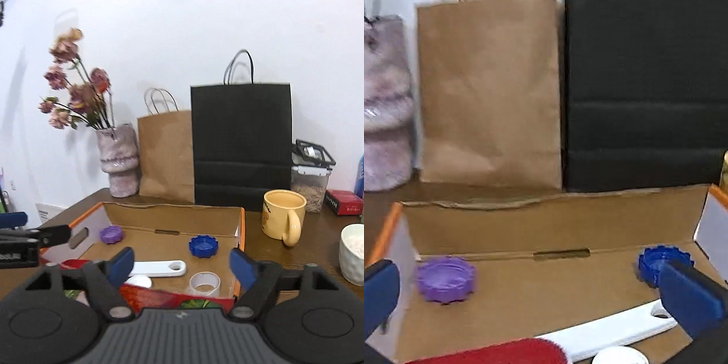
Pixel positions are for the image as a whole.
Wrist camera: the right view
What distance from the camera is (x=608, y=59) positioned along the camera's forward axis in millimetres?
523

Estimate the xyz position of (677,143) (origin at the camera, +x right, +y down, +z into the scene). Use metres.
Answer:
(0.175, -0.050, 0.562)

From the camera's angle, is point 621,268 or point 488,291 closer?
point 488,291

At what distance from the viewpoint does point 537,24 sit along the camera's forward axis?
1.800 ft

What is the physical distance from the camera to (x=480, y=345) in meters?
0.330

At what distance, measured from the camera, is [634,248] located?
455 mm

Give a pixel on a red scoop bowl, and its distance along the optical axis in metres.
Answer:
[492,359], 0.261 metres

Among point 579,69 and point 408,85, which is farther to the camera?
point 408,85

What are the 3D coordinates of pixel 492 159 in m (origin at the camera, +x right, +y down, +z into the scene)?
(-0.074, -0.032, 0.599)

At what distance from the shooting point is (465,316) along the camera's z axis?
0.360 meters

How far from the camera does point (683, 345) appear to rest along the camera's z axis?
31.5 cm

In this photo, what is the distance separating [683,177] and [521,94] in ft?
0.811

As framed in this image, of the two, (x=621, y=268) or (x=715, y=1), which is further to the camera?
(x=715, y=1)

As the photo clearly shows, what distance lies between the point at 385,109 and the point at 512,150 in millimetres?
181

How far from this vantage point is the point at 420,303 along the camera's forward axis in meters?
0.371

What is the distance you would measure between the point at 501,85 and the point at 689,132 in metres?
0.260

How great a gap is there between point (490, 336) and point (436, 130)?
0.356 m

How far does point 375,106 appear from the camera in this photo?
1.755 feet
